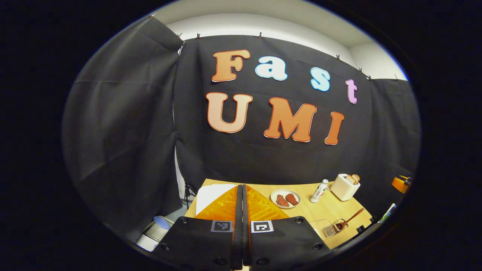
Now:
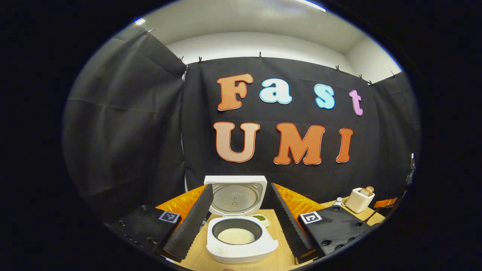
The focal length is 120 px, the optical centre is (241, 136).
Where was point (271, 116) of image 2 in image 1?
[264, 90]
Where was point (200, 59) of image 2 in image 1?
[198, 35]
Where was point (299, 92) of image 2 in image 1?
[295, 71]
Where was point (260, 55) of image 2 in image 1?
[260, 34]
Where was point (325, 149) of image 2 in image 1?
[314, 128]
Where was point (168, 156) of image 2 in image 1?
[160, 127]
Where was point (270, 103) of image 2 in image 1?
[265, 78]
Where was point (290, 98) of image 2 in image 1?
[285, 76]
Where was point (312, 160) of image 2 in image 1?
[301, 137]
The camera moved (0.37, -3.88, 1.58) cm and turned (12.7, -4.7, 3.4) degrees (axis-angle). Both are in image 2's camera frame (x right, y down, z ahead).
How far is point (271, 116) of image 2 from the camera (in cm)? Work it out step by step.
Match in image 1: (264, 90)
Lens distortion: too large to triangulate
Depth ≈ 79.8 cm
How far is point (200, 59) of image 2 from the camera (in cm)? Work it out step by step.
Match in image 1: (198, 35)
Lens distortion: too large to triangulate
Depth ≈ 88.4 cm
